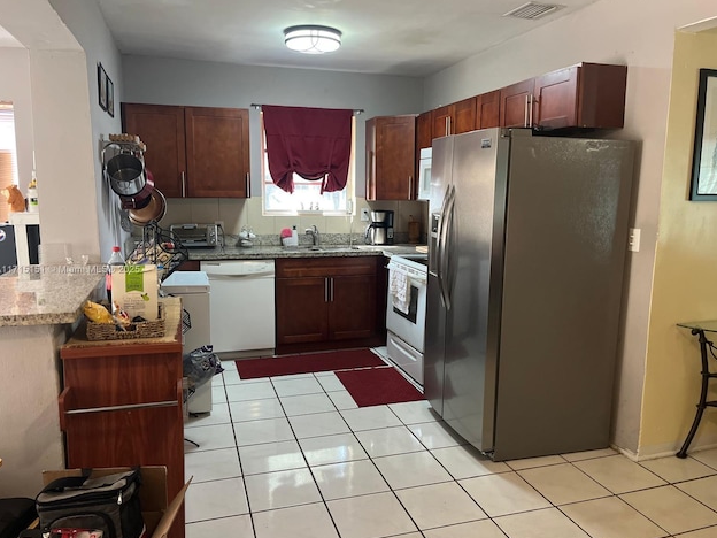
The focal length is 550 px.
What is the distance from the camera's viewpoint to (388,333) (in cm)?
459

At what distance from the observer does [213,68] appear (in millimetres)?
4763

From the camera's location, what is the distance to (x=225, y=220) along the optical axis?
496 centimetres

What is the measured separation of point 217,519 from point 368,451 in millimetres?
922

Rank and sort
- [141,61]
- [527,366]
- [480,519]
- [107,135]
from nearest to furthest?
[480,519] → [527,366] → [107,135] → [141,61]

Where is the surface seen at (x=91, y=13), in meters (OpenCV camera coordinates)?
(-1.49, -1.43, 3.06)

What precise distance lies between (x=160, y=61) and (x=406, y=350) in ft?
10.4

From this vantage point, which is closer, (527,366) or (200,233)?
(527,366)

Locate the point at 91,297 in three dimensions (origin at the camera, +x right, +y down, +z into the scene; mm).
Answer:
(-1110, 117, 2270)

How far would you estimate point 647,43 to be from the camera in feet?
9.05

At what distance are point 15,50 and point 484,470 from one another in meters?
4.95

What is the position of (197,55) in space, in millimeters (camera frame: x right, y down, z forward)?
(-1340, -1768, 4533)

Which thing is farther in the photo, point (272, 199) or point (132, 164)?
point (272, 199)

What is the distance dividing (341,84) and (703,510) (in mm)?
4246

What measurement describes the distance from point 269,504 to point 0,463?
1.17 meters

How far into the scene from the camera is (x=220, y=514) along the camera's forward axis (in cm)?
239

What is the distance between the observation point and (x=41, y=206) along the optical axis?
2.72 m

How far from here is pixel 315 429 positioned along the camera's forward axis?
325 cm

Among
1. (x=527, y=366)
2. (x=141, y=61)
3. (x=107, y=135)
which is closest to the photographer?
(x=527, y=366)

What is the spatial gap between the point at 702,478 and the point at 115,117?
4.24 metres

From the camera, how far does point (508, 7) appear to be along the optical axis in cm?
323

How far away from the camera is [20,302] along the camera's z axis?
192 centimetres

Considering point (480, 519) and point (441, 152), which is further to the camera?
point (441, 152)
